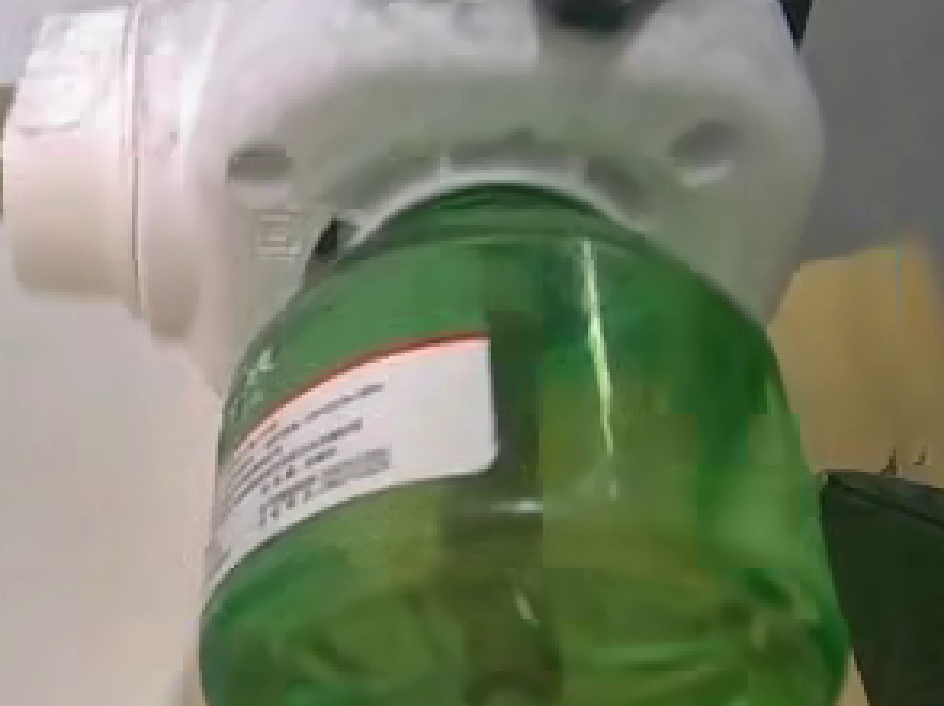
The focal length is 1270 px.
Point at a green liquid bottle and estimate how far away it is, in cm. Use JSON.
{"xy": [460, 672], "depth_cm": 9.9}
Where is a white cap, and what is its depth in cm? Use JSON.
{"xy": [69, 158], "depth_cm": 13.0}
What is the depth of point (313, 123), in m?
0.11
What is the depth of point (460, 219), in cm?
10.5
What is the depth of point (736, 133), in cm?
11.2
